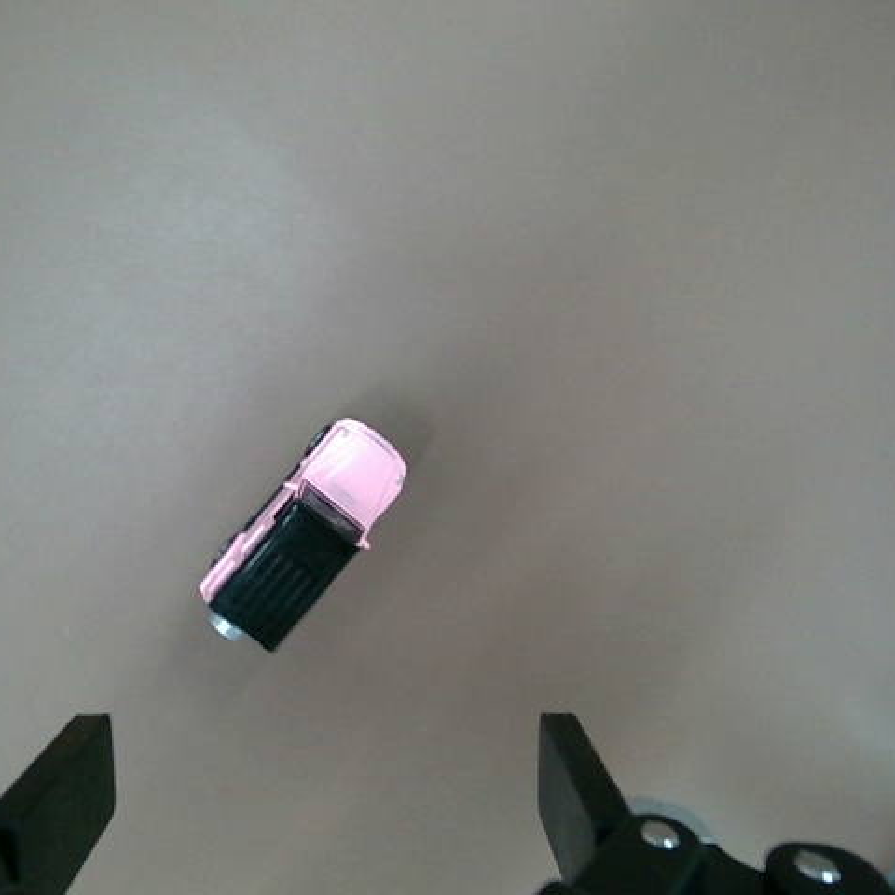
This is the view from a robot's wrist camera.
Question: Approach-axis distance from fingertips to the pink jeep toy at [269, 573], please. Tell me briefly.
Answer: About 19.6 centimeters along the axis.

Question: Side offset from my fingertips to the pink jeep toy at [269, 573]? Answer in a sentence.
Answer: That's 4.2 centimeters to the left.

